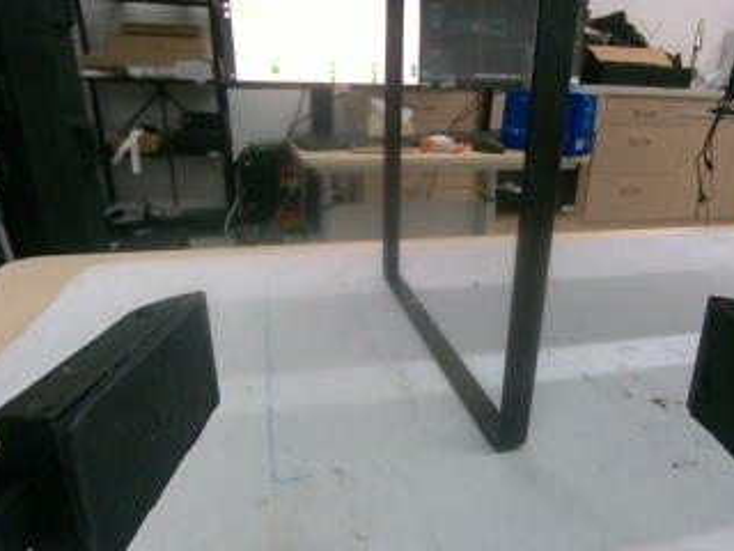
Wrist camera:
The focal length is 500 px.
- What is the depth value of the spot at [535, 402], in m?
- About 0.22 m from the camera.
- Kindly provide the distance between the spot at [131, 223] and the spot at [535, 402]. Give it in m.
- About 2.85 m apart.
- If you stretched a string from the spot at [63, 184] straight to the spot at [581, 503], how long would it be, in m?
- I'd say 2.25 m.
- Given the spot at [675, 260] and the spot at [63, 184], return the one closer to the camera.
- The spot at [675, 260] is closest.
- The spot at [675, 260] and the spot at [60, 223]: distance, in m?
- It comes to 2.17 m.
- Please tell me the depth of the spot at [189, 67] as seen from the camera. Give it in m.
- About 2.50 m.
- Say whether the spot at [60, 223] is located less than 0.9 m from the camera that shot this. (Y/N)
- N
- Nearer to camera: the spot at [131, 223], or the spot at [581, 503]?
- Going with the spot at [581, 503].
